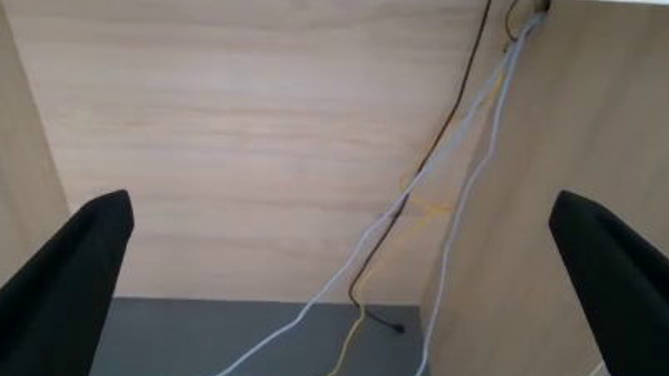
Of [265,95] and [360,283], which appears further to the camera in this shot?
[360,283]

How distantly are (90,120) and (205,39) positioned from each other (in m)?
0.268

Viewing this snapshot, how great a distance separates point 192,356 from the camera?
3.978ft

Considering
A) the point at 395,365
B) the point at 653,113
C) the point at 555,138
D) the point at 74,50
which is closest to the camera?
the point at 653,113

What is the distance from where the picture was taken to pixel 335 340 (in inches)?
50.15

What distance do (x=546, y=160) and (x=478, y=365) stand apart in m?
0.404

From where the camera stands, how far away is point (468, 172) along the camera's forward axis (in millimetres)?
1082

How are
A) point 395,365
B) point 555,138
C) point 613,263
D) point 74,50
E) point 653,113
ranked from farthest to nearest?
point 395,365
point 74,50
point 555,138
point 653,113
point 613,263

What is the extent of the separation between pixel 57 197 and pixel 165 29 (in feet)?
1.355

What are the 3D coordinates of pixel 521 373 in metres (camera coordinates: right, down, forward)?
(0.283, 0.282, 0.834)

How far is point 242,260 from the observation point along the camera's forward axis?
4.060 ft

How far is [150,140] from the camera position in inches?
39.80

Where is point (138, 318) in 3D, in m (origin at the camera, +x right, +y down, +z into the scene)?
(-0.453, 0.308, 1.262)

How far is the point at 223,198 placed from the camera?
1.114 meters

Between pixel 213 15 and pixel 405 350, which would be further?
pixel 405 350

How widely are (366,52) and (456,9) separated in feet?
0.487

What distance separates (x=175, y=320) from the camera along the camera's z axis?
4.163 feet

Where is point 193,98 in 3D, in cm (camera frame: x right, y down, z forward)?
(-23.9, -14.8, 96.0)

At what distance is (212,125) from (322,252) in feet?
1.291

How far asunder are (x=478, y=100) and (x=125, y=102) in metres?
0.600

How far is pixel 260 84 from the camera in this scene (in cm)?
94.9

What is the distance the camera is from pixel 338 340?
4.182 feet
